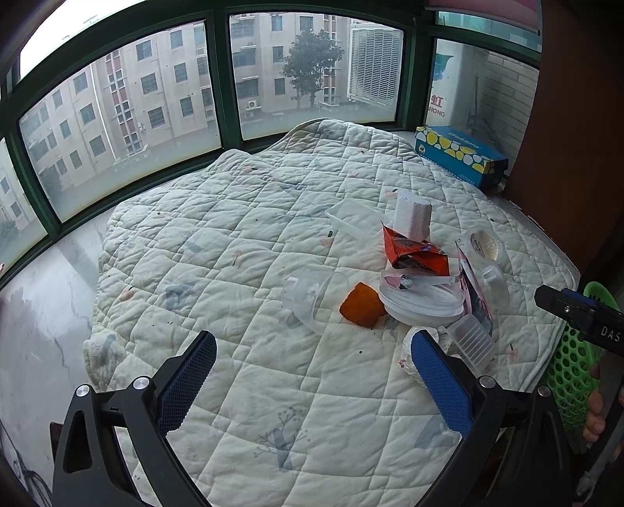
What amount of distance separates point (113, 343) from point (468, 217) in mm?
606

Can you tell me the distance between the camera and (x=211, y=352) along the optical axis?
10.2 cm

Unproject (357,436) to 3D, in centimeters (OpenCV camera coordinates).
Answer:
(4.1, 15.4, 17.4)

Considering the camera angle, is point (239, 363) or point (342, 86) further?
point (342, 86)

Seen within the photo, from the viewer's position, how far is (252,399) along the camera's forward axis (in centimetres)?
19.9

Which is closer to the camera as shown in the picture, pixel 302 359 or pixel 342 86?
pixel 302 359

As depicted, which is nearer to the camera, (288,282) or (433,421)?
(433,421)

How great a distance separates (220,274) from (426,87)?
35.07 inches

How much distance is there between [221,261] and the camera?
31.5 cm

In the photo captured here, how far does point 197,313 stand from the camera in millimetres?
260

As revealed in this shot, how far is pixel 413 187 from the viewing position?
43.6 cm

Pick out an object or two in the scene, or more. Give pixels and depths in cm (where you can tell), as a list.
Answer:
- quilted white mat [242, 242]: 34.0 cm
- white foam block [413, 215]: 29.1 cm
- red wrapper [413, 252]: 26.6 cm
- orange peel [361, 304]: 24.4 cm
- round clear lid [423, 302]
- marble sill [43, 312]

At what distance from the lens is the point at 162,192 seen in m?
0.451

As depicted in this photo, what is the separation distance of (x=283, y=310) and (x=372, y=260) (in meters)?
0.133

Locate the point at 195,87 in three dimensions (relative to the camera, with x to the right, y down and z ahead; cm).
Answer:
(-28.1, -43.2, 41.2)

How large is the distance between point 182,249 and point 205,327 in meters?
0.148

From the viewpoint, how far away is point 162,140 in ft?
1.541

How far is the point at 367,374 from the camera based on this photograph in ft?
0.705
